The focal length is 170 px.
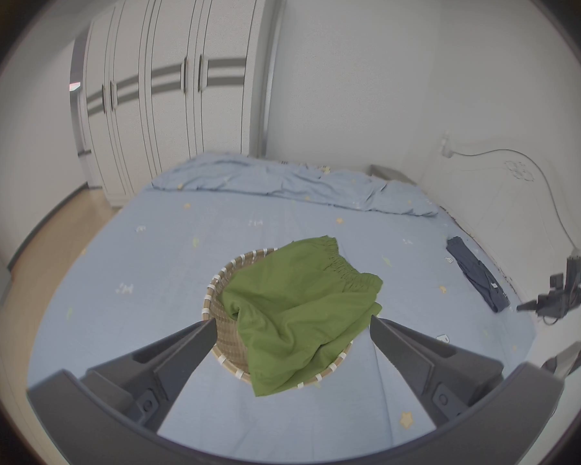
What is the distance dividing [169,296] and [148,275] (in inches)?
3.93

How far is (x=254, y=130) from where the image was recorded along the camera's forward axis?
115.2cm

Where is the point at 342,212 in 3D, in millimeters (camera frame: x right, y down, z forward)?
(224, -87, 706)

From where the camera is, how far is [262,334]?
0.194 m

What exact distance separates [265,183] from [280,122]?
1049 millimetres

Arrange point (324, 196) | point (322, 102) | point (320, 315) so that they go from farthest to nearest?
point (322, 102) > point (324, 196) > point (320, 315)

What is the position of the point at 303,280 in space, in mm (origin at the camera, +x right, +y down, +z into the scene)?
(24, 85, 294)

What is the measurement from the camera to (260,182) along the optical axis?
2.391ft

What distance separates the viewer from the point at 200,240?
1.537 ft

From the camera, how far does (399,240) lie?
0.604 m

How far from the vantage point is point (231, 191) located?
2.343 feet

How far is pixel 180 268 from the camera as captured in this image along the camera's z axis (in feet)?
1.253

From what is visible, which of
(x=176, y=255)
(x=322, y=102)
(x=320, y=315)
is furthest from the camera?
(x=322, y=102)

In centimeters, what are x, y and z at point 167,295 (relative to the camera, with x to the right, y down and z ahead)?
(-28.2, 14.1, 31.8)

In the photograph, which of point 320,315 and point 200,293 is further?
point 200,293

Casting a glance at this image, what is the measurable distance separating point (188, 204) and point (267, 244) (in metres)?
0.395

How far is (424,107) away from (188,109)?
2131 mm

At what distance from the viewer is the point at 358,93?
122.0 centimetres

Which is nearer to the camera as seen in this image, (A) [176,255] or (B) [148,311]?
(B) [148,311]

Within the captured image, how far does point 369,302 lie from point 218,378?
29.1 centimetres

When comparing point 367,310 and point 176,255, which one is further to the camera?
point 176,255

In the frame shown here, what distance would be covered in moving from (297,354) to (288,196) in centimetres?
63.0

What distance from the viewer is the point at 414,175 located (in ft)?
4.668
